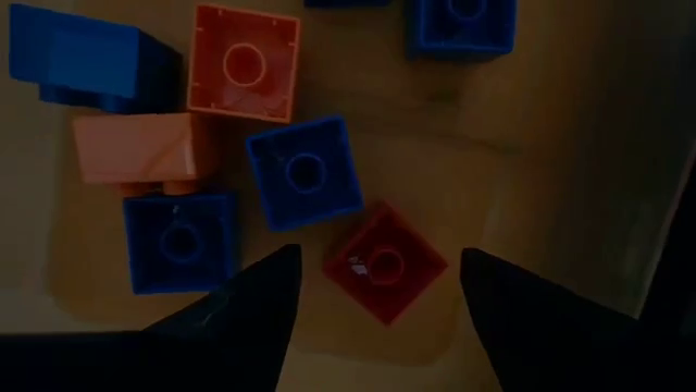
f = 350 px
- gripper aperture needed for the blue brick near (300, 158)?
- Something like 0.030 metres.
